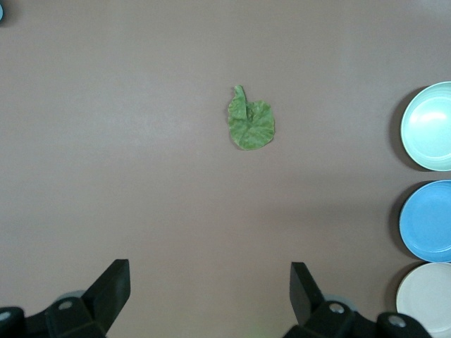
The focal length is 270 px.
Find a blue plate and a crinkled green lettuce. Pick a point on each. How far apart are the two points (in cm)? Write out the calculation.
Blue plate: pixel (425, 220), depth ≈ 64.2 cm
Crinkled green lettuce: pixel (251, 119), depth ≈ 63.0 cm
Gap in the image plane ≈ 47.7 cm
Depth gap = 64.2 - 63.0 = 1.2 cm
Total distance = √(gap in the image plane² + depth gap²) = √(47.7² + 1.2²) = 47.7 cm
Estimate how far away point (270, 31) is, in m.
0.614
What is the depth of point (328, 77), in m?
0.621
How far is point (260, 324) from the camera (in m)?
0.677
